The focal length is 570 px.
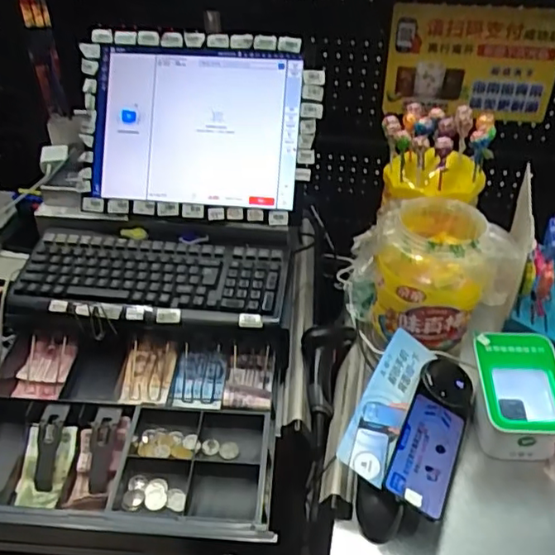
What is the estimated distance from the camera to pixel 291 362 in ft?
2.783

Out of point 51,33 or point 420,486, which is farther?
point 51,33

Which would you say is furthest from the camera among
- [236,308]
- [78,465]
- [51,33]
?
[51,33]

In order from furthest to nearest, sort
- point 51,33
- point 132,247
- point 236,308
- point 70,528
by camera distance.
1. point 51,33
2. point 132,247
3. point 236,308
4. point 70,528

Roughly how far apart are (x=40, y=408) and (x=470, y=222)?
633 mm

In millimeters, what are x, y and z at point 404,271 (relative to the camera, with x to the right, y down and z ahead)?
(171, -8, 767)

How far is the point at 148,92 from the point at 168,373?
0.449m

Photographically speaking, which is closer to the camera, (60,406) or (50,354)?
(60,406)

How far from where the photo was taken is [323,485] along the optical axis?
712 mm

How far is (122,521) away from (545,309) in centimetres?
63.6

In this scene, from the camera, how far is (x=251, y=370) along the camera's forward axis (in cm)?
82.4

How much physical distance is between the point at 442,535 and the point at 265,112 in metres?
0.632

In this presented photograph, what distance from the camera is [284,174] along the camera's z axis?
847 mm

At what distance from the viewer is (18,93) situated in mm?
1217

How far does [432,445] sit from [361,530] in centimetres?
13.1

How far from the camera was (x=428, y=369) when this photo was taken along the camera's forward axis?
796 millimetres

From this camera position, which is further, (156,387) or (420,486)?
(156,387)

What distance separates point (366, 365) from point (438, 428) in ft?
0.601

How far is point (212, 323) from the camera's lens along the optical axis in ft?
2.577

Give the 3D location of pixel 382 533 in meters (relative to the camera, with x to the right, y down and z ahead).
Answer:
(0.120, 0.293, 0.655)

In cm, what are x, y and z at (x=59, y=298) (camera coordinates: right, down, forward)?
(-31.0, 2.9, 81.0)

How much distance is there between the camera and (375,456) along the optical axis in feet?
2.214

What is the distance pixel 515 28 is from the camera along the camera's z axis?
0.954 metres
